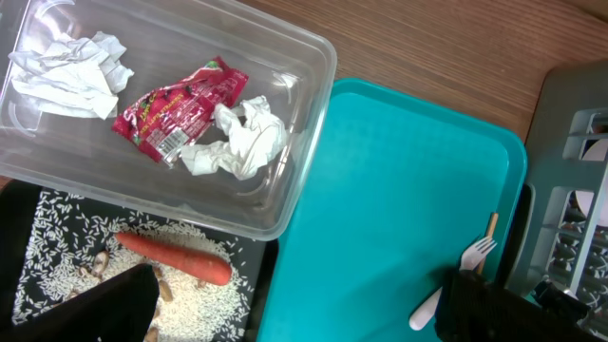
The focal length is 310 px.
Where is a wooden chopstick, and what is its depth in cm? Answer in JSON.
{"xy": [495, 214], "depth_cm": 42.1}
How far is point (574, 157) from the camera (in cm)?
36.5
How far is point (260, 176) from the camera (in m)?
0.36
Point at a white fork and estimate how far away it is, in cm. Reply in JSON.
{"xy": [476, 253], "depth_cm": 41.8}
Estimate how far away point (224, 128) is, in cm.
31.8
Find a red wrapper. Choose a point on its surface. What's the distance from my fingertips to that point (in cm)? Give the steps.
Where the fingertips would meet: at (301, 281), depth ≈ 9.5 cm
Red wrapper: at (165, 120), depth ≈ 32.2 cm
Forward = object depth - fingertip depth = 32.2 - 9.5 = 22.7 cm
Right of the fingertips ≈ -14.5 cm
Down from the fingertips ≈ -8.8 cm
Total distance = sqrt(forward^2 + right^2 + down^2) = sqrt(22.7^2 + (-14.5)^2 + (-8.8)^2) = 28.3 cm
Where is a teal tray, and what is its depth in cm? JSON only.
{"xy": [419, 167], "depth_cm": 40.1}
